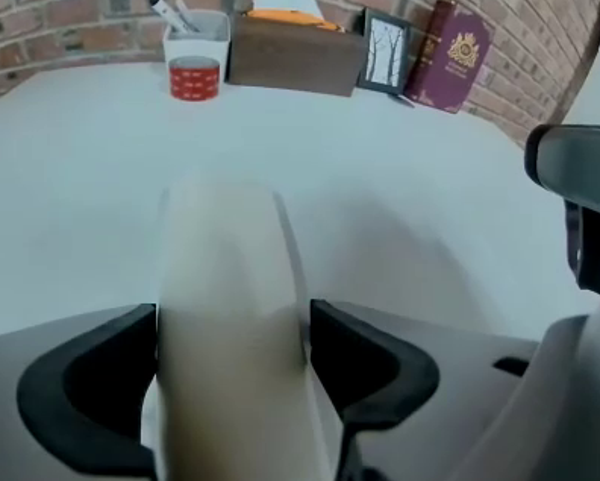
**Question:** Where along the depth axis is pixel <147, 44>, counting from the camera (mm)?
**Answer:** 244 millimeters

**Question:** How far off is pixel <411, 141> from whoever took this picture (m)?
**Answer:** 0.304 meters

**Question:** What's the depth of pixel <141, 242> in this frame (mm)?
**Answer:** 117 millimeters

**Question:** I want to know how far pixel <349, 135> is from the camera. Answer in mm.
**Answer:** 263 millimeters

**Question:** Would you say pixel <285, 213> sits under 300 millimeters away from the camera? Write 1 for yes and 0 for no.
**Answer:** 1

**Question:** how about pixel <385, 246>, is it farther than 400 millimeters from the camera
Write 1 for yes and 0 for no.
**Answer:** 0

